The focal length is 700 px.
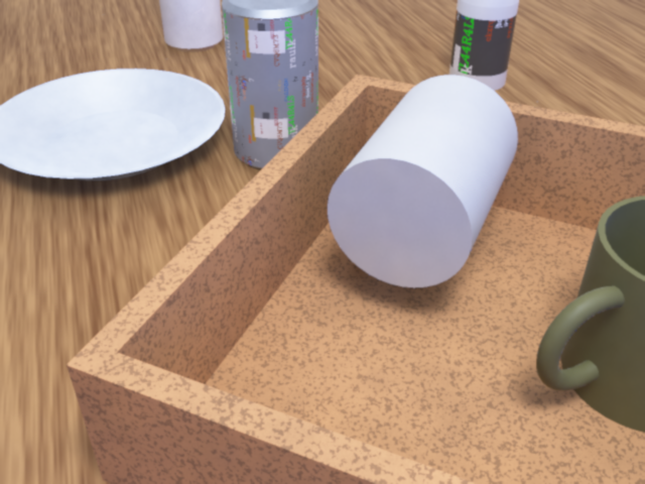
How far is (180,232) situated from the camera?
0.469m

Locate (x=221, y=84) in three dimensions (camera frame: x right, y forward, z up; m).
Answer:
(-0.094, 0.655, 0.147)

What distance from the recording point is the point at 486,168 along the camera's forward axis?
1.199 ft

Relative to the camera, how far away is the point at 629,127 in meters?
0.428

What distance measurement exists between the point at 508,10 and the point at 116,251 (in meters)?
0.385

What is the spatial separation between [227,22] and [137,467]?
0.301m

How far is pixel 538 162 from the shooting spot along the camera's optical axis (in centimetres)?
45.6

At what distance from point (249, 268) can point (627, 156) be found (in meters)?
0.241

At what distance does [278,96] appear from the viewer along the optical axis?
490 mm

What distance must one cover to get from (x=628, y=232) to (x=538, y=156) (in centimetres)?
11.2

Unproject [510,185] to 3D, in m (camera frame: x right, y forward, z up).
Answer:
(0.127, 0.474, 0.038)

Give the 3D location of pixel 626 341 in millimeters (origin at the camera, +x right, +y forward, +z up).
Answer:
(136, 314, -44)

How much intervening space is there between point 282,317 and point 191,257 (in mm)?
89

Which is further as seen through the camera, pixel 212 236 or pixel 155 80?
pixel 155 80

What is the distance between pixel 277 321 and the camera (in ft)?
1.300

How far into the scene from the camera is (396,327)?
392mm

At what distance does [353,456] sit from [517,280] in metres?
0.220

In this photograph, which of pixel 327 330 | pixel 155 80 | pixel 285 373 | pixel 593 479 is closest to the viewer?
pixel 593 479

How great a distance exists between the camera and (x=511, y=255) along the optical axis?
44.4cm

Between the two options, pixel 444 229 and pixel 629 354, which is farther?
pixel 444 229

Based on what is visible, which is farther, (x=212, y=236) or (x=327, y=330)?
(x=327, y=330)

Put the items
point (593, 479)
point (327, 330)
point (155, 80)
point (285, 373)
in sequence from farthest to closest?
point (155, 80) > point (327, 330) > point (285, 373) > point (593, 479)

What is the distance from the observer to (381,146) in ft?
1.156
